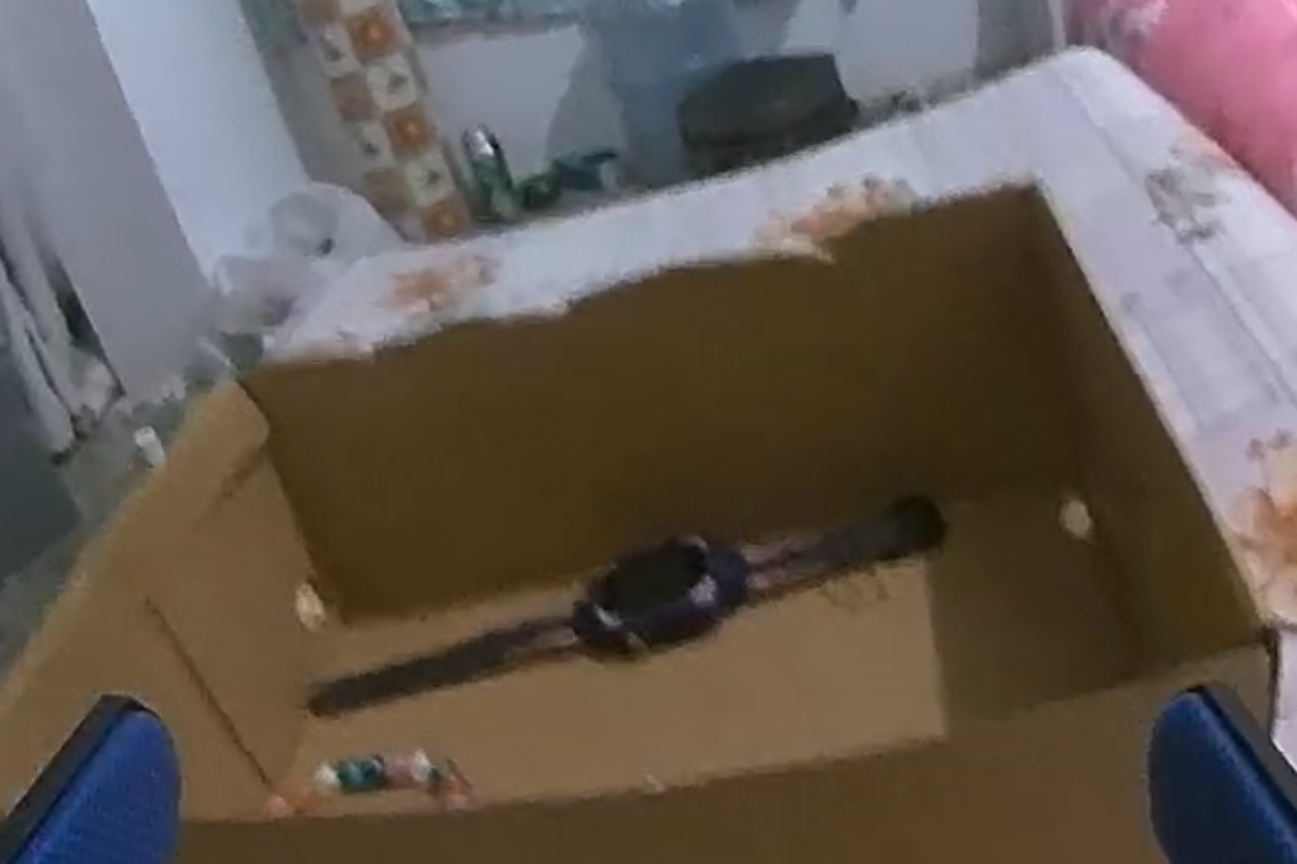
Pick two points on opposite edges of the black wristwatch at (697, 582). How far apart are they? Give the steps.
True size ~ 20.2 cm
Opposite edges: (379, 704), (920, 498)
Size in pixels = sqrt((920 - 379)**2 + (704 - 498)**2) = 579 px
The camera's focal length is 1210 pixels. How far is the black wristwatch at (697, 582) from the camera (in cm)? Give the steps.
Distance from the camera = focal length * true size / size in pixels = 1210 * 20.2 / 579 = 42.2 cm
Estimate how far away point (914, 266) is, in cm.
37.1
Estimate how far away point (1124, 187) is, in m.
0.561
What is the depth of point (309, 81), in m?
2.149
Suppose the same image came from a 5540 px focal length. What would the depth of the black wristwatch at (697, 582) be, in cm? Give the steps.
Distance from the camera = focal length * true size / size in pixels = 5540 * 20.2 / 579 = 193.3 cm
